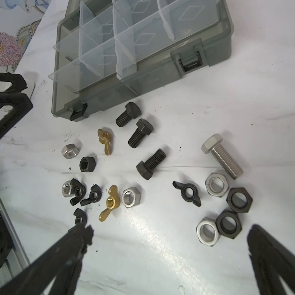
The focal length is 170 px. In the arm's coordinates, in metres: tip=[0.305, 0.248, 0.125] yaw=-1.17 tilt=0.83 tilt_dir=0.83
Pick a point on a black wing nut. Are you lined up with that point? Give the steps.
Black wing nut: pixel (80, 215)
Going straight down, the gripper lands at: (203, 209)
Gap right in the image ≈ -0.195 m
Gap up in the image ≈ -0.017 m
Image right, in the arm's axes = (cos(yaw), sin(yaw)) = (cos(-1.17), sin(-1.17)) = (0.390, -0.921)
Image up, in the arm's axes = (-sin(yaw), cos(yaw)) = (0.921, 0.390)
Move = gap right * image right + gap up * image up = -0.195 * (0.390, -0.921) + (-0.017) * (0.921, 0.390) = (-0.092, 0.173) m
Target = tip + move = (0.305, 0.248) + (-0.092, 0.173) = (0.213, 0.421) m
Distance to move = sqrt((-0.092)^2 + 0.173^2) = 0.196 m
Lined up (within 0.02 m)? 0.196 >= 0.02, so no
